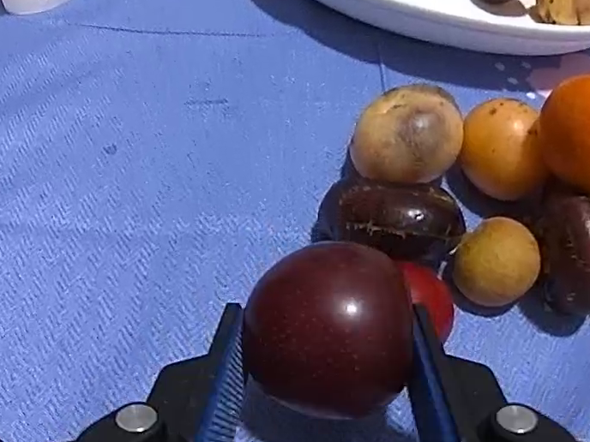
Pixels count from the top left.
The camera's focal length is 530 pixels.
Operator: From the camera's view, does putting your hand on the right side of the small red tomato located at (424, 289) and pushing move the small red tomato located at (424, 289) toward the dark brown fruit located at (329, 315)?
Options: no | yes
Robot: yes
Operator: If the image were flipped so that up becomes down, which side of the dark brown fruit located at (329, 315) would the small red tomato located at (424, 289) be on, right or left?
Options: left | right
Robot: right
